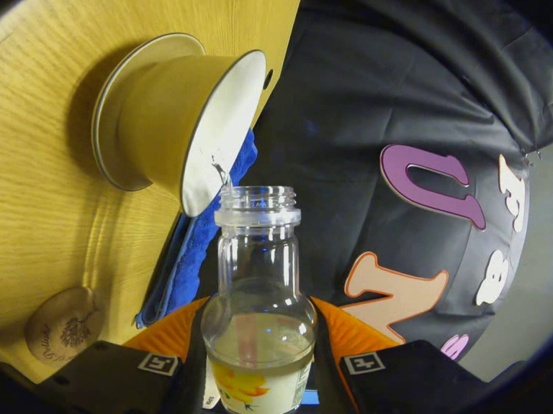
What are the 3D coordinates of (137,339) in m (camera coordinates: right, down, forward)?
(-0.062, 0.070, 0.074)

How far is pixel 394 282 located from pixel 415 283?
0.070 metres

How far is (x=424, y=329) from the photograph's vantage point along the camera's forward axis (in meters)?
0.472

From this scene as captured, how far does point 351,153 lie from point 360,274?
0.336 m

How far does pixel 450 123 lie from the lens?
0.570 meters

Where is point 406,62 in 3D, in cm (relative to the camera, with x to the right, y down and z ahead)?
(43.2, -51.9, 50.9)

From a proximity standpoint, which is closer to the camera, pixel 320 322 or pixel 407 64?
pixel 320 322

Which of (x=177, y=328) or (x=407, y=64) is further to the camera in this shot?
(x=407, y=64)

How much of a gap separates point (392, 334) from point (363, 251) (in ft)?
0.935

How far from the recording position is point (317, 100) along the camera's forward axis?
1.872ft

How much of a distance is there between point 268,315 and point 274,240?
0.133 ft

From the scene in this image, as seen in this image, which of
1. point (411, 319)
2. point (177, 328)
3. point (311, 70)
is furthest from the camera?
point (311, 70)

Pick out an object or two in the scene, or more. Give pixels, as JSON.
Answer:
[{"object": "water bottle", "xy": [261, 292]}, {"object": "teacup", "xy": [183, 127]}, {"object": "round wooden coaster", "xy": [63, 326]}, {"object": "table", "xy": [18, 148]}, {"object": "blue cloth", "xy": [193, 249]}]

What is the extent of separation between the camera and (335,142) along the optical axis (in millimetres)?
555

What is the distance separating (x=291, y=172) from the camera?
0.539 meters

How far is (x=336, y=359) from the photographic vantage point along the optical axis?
0.071 meters

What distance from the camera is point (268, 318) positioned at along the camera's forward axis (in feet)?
0.308

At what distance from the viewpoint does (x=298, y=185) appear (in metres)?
0.533
